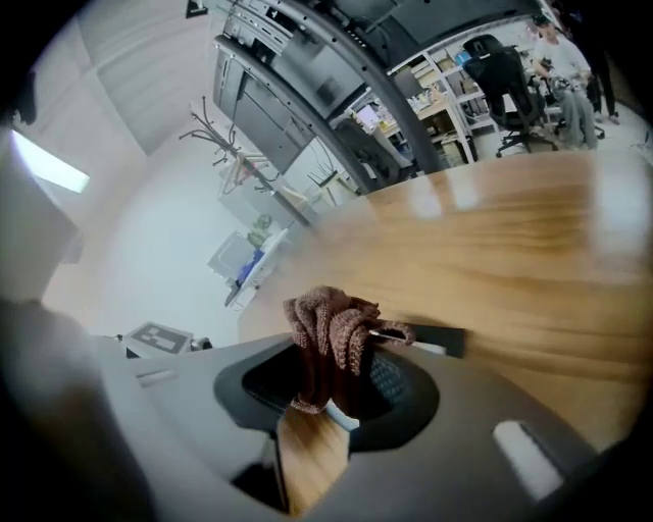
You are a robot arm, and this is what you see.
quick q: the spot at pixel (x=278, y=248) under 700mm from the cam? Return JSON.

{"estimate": false}

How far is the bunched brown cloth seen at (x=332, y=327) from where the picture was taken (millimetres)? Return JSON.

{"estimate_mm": 82}

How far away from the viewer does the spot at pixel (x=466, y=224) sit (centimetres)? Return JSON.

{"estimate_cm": 15.4}

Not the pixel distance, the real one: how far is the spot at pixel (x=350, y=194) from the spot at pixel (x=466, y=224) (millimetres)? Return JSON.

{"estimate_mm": 1741}

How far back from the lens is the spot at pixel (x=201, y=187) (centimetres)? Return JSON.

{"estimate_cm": 142.1}

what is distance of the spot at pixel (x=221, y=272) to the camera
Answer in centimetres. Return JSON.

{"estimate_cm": 90.8}

